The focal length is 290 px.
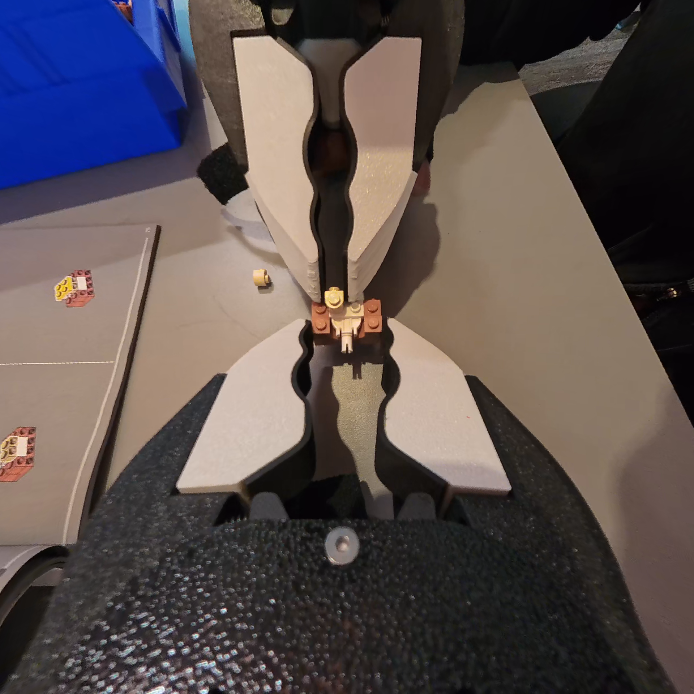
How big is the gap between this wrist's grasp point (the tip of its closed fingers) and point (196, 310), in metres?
0.095

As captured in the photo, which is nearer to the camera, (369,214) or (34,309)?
(369,214)

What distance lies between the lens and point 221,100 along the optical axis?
0.103 metres

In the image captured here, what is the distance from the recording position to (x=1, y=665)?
0.404 feet

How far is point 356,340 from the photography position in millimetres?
138

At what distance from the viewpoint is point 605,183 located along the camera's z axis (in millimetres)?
193

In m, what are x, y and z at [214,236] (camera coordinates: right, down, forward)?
(-0.086, -0.072, 0.189)

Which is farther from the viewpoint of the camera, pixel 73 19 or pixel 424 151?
pixel 73 19

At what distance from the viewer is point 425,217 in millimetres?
188

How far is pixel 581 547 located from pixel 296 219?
0.121 m

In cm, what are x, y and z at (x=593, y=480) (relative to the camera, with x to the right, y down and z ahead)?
(11.6, 6.3, 13.7)

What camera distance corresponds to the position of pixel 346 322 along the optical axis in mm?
132

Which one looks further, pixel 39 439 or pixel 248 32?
pixel 39 439

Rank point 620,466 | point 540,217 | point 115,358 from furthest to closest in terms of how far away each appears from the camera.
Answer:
point 540,217
point 115,358
point 620,466

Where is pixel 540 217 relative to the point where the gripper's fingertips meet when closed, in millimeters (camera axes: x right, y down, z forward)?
(123, -71, 41)

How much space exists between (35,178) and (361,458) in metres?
0.292

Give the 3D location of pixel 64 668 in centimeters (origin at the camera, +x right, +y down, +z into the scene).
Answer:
(-3.6, 4.1, 3.8)

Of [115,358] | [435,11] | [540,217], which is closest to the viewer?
[435,11]

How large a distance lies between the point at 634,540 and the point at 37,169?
0.405 meters

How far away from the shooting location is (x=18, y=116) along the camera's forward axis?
0.169m

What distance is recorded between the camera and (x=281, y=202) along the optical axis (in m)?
0.111

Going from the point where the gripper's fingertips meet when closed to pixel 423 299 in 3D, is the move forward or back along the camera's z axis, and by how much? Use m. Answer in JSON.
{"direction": "forward", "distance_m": 0.027}

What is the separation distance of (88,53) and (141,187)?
0.220 feet

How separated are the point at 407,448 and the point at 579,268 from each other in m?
0.174

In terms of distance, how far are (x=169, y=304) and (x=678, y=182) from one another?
29.2 centimetres

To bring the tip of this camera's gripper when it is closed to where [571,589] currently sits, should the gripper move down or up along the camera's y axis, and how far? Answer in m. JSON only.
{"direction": "down", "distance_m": 0.050}

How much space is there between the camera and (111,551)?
51 mm
